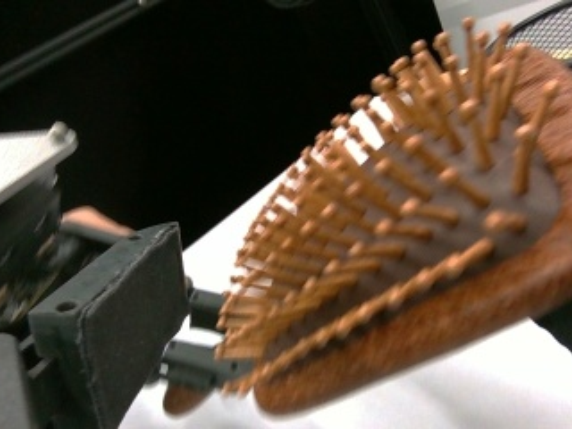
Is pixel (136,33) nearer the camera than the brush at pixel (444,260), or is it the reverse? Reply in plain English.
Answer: That would be the brush at pixel (444,260).
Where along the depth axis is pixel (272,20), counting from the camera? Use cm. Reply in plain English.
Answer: 137.4 centimetres.
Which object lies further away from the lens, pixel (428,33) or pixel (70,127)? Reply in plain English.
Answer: It's pixel (428,33).
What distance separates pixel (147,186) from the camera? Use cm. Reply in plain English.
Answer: The camera is 127.1 centimetres from pixel (147,186).
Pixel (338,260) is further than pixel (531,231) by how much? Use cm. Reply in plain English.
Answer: Around 2.6 centimetres, I think.
